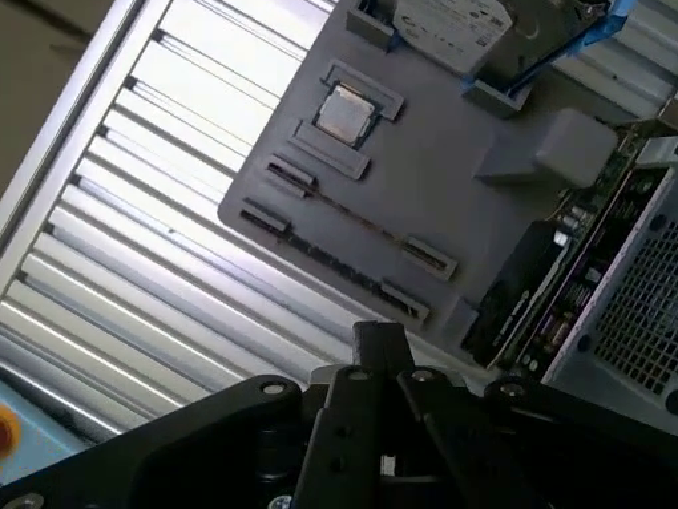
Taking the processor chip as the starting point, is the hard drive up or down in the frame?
up
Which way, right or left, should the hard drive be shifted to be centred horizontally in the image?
left
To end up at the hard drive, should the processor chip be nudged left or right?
right
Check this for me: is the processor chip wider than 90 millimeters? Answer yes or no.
No.
